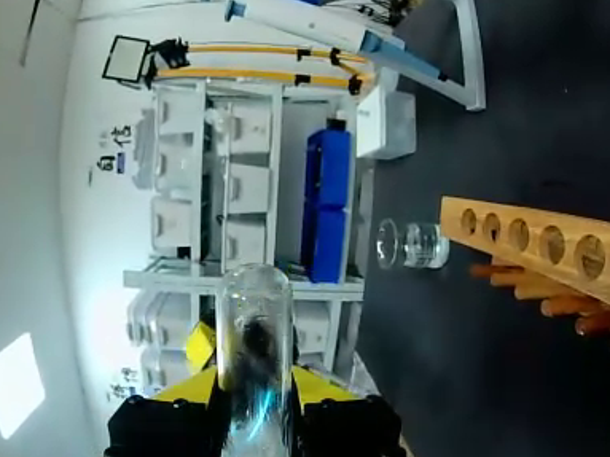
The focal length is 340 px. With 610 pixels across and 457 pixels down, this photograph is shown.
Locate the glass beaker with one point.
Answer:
[410, 244]

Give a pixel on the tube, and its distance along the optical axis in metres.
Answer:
(258, 419), 0.153 metres

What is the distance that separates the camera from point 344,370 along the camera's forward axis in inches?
89.10

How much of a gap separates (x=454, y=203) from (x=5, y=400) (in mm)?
2529

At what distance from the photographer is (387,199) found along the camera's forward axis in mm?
644

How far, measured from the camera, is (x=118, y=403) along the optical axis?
8.073ft

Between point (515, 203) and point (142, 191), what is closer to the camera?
point (515, 203)

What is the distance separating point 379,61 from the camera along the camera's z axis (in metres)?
0.30

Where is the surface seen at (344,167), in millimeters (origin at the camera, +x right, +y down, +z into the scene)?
(217, -324, 1778)

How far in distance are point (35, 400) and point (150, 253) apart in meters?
1.50

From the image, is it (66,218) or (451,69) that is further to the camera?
(66,218)

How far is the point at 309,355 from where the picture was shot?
6.733 ft

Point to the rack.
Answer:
(583,268)

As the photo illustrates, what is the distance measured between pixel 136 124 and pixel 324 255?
1.64 meters

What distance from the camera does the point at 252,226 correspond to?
1.81 metres

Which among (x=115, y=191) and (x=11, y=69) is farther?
(x=115, y=191)

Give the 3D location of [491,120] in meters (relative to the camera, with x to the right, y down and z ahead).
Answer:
(0.208, -0.119, 0.317)

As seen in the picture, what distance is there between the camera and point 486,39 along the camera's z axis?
0.981 ft

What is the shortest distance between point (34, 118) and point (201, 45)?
1.31 meters

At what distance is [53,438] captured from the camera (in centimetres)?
180.0
